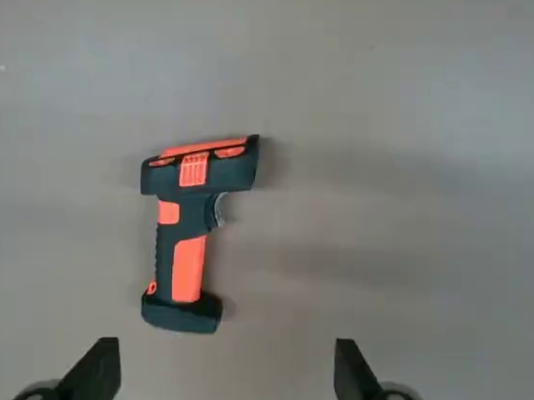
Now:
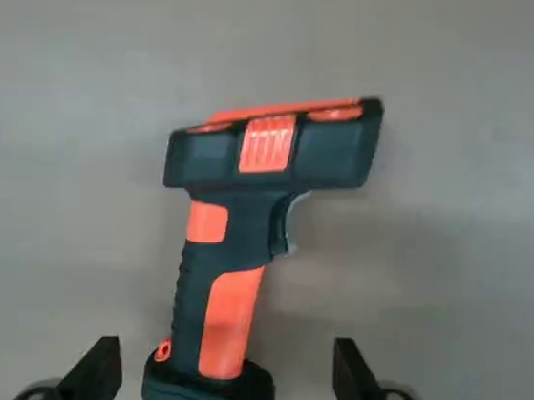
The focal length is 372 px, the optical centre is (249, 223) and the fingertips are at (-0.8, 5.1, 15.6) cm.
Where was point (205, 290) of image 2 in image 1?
[171, 251]
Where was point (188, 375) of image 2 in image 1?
[167, 301]
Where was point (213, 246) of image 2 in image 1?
[173, 225]
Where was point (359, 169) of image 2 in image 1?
[247, 181]
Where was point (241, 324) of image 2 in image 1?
[195, 270]
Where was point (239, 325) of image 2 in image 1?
[194, 270]
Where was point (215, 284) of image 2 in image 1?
[176, 248]
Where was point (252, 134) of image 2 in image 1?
[185, 165]
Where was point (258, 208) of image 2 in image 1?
[197, 203]
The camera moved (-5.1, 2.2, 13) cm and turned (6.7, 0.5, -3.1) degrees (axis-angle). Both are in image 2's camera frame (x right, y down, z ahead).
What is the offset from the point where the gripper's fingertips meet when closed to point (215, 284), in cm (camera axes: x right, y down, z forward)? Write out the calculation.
Same point in image 1: (176, 248)
Lens distortion: small
With the camera's turn undone = (176, 248) rotated by (-6.7, -0.5, 3.1) degrees = (169, 288)
Shift in x = 169 - 215 = -46 px
Pixels from centre = 169 - 249 = -80 px
Depth = (focal length × move right - pixels from centre × move ahead) / shift = (372 × (-5.1) - (-80) × 13) / (-46) = (-1897.2 - (-1040)) / (-46) = -857.2 / (-46) = 18.6 cm
Right of the camera = (x - centre x) × depth / focal length = (215 - 249) × 18.6 / 372 = -1.7 cm
Down from the camera = (y - centre y) × depth / focal length = (284 - 223) × 18.6 / 372 = 3.1 cm
Offset = (right, down, depth) - fingertips = (-1.7, 3.1, 18.6) - (-0.8, 5.1, 15.6) = (-0.9, -2.0, 3.0) cm
Between the fingers? no
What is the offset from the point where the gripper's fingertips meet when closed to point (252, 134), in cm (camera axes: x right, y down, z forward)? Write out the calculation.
Same point in image 1: (185, 165)
Lens distortion: small
With the camera's turn undone = (185, 165) rotated by (-6.7, -0.5, 3.1) degrees = (184, 205)
Shift in y = 205 - 134 = 71 px
Pixels from centre = 205 - 223 = -18 px
Depth = (focal length × move down - pixels from centre × move ahead) / shift = (372 × 2.2 - (-18) × 13) / 71 = (818.4 - (-234)) / 71 = 1052.4 / 71 = 14.8 cm
Right of the camera = (x - centre x) × depth / focal length = (252 - 249) × 14.8 / 372 = 0.1 cm
Down from the camera = (y - centre y) × depth / focal length = (134 - 223) × 14.8 / 372 = -3.5 cm
Offset = (right, down, depth) - fingertips = (0.1, -3.5, 14.8) - (-0.8, 5.1, 15.6) = (0.9, -8.6, -0.8) cm
Between the fingers? no
